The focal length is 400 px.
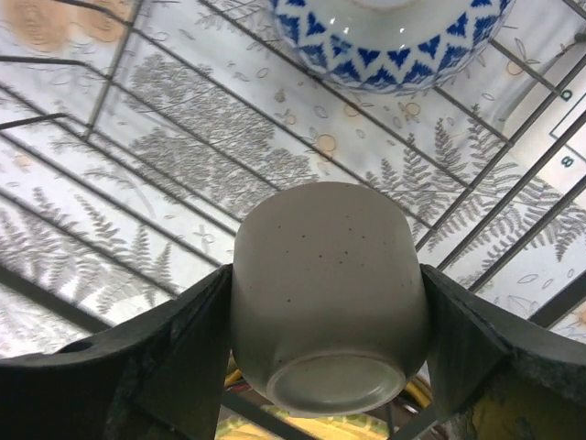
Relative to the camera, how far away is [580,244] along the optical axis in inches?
8.95

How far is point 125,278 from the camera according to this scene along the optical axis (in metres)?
0.304

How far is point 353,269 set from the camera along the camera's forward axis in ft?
0.343

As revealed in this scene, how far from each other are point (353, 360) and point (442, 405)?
0.031 metres

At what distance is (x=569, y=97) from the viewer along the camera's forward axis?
0.643 ft

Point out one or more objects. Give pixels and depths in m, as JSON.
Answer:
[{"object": "blue-patterned bowl", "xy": [390, 38], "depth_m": 0.142}, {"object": "small pale olive cup", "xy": [326, 313], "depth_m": 0.099}]

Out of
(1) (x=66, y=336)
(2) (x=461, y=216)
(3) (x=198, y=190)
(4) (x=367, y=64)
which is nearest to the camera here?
(4) (x=367, y=64)

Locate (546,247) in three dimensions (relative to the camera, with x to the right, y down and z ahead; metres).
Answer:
(0.158, 0.017, 0.232)

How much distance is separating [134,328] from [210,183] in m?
0.177

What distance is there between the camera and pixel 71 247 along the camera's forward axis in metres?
0.301

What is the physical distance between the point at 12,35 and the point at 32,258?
0.508 ft

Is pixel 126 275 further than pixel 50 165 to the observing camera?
Yes

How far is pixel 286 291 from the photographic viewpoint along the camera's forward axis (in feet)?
0.341

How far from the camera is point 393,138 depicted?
0.735ft

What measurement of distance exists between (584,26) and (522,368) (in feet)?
0.665

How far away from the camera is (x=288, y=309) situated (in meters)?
0.102

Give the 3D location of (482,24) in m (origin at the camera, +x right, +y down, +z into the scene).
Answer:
(0.070, -0.072, 0.140)

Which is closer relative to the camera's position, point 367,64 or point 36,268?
point 367,64
